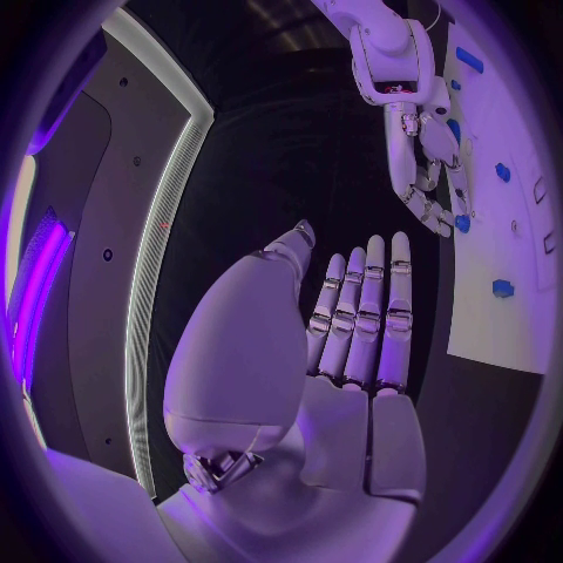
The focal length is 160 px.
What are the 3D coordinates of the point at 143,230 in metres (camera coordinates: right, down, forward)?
(-1.079, -0.321, 0.929)

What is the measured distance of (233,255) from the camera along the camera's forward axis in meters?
0.774

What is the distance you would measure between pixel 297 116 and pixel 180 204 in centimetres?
105.1

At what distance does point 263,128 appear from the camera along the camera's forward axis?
36.65 inches

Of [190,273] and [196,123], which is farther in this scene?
[196,123]

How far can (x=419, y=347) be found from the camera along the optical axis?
409 mm

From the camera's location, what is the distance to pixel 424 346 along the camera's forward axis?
404mm

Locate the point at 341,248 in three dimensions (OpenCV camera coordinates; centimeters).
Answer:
(22.3, -10.6, 58.9)

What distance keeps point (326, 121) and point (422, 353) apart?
1050 mm

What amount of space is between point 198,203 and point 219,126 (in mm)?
789

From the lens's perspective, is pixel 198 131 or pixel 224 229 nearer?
pixel 224 229

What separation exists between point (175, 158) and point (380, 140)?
1.544 m

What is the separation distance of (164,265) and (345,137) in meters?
1.374

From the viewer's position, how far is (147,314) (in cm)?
94.4

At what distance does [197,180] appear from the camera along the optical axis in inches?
42.64

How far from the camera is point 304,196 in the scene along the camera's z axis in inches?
27.42

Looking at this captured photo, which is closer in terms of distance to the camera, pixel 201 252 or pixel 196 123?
pixel 201 252

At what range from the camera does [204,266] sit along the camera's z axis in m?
0.837

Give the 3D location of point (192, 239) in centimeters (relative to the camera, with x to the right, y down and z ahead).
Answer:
(-59.1, -22.2, 93.1)

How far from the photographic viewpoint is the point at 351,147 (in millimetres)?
662

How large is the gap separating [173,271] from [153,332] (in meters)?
0.417
